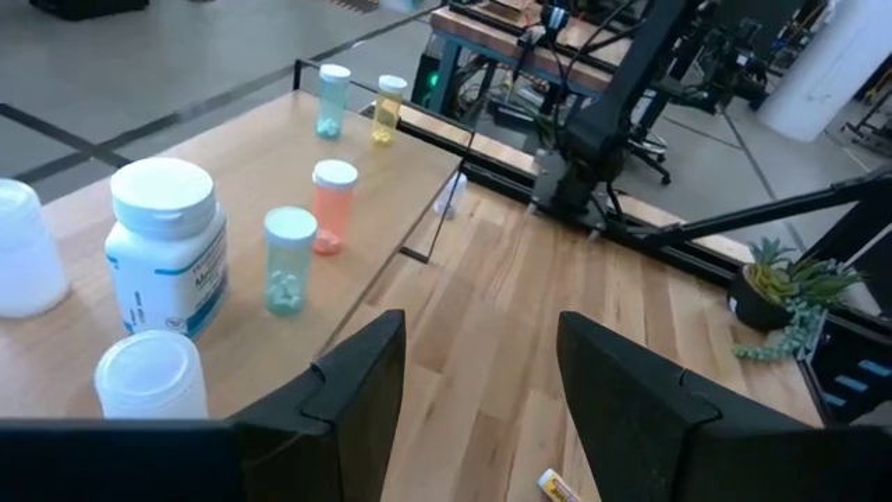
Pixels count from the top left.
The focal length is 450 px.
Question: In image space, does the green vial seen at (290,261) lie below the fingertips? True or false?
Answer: False.

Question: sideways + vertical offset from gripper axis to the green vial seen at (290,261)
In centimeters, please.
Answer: Left: 9.4 centimeters and down: 2.9 centimeters.

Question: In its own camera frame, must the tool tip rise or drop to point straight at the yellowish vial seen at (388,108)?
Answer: Up.

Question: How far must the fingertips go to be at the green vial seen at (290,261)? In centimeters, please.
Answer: About 16.0 centimeters.

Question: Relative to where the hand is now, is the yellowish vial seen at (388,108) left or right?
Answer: Left.

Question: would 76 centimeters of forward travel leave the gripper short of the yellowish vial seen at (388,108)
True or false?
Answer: False.

